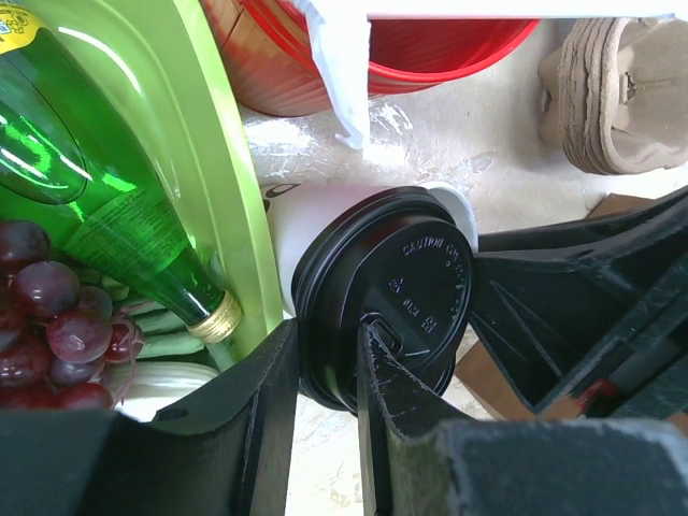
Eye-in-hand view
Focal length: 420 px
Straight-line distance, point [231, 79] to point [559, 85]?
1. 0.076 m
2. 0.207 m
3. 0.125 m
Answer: 2.
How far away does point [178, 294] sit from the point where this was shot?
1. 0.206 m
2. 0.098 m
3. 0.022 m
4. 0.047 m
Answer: 1.
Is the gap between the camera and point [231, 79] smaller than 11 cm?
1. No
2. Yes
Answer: 1.
